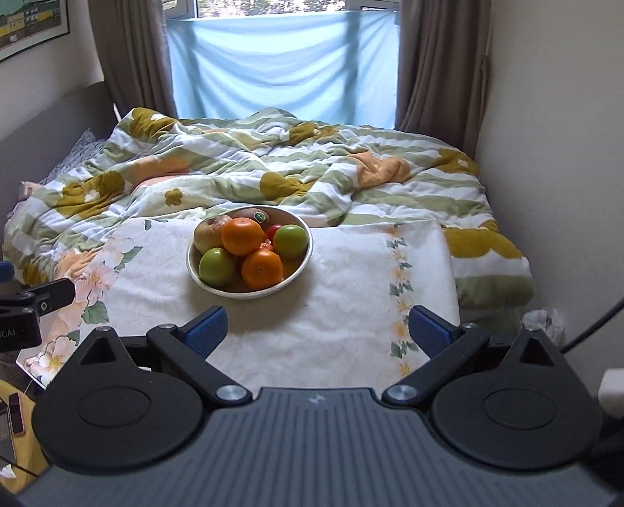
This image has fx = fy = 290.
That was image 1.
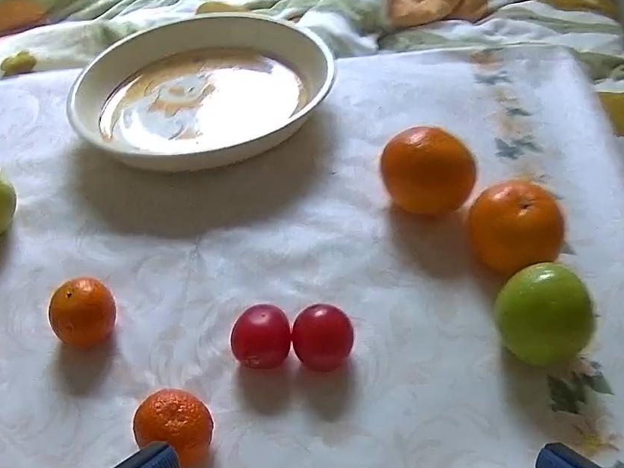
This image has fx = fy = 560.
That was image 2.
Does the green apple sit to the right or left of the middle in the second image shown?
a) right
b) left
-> a
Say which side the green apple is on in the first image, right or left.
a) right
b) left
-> b
